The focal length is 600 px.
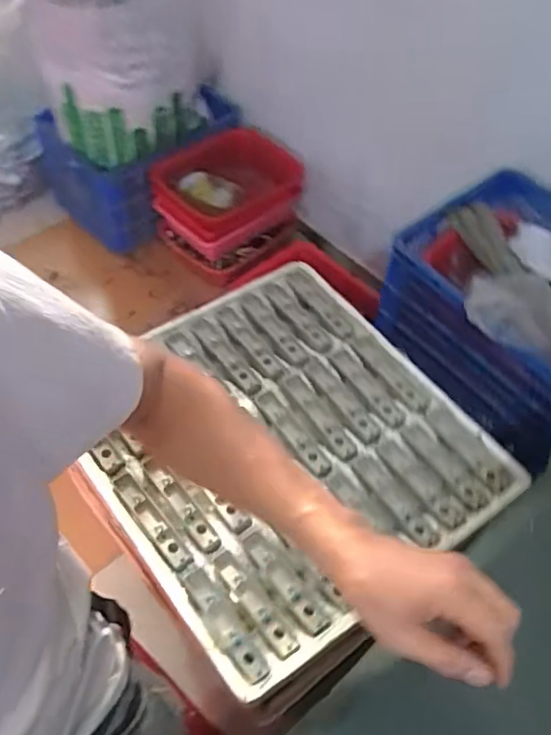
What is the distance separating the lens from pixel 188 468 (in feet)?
1.591

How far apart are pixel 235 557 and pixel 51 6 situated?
1.378 m

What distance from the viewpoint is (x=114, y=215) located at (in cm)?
180.7

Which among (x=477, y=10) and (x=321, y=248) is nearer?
(x=477, y=10)

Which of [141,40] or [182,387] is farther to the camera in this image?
[141,40]

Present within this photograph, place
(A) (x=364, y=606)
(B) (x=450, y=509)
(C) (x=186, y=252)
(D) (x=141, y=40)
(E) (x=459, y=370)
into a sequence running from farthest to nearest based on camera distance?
(C) (x=186, y=252), (D) (x=141, y=40), (E) (x=459, y=370), (B) (x=450, y=509), (A) (x=364, y=606)

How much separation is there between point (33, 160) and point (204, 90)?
564 mm

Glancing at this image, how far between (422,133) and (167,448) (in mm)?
1488

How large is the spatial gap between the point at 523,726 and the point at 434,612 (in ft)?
0.605

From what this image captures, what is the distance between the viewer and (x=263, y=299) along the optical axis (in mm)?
1020

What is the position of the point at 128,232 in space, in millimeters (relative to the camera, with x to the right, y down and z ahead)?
(-419, -369, 1826)

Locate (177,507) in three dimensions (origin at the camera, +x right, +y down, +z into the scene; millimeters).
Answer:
(-131, 190, 789)

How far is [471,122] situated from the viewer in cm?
156.2

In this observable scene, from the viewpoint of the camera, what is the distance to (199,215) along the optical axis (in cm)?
166.8

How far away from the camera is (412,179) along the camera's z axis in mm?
1852

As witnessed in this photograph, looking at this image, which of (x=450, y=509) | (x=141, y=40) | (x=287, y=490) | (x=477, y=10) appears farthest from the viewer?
(x=141, y=40)

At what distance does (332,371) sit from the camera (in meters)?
0.949

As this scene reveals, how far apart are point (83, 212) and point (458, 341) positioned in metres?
1.201

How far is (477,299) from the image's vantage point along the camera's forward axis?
104.7 cm

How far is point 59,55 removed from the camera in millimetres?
1571

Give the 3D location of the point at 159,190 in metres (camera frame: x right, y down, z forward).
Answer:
(-0.302, -0.448, 1.694)

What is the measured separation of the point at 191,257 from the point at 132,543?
1175mm

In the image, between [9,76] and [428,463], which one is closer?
[428,463]
